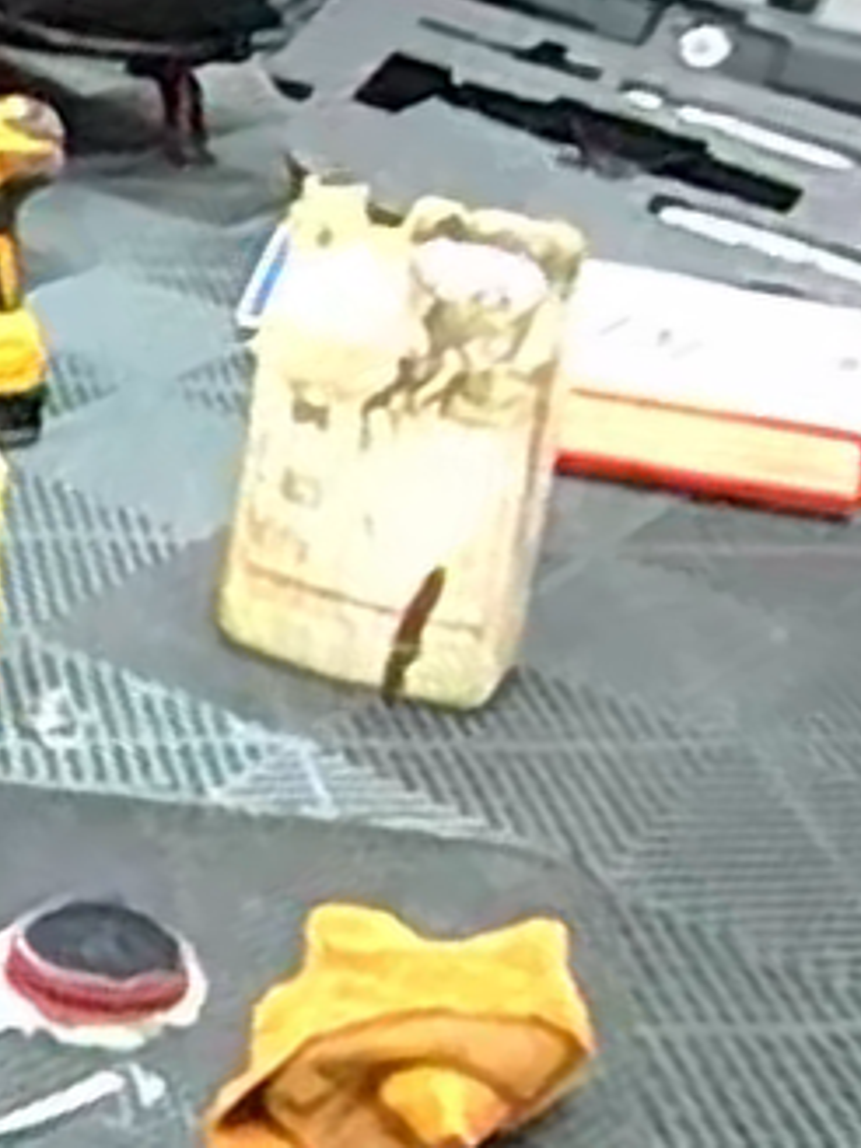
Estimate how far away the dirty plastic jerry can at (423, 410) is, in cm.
152.4
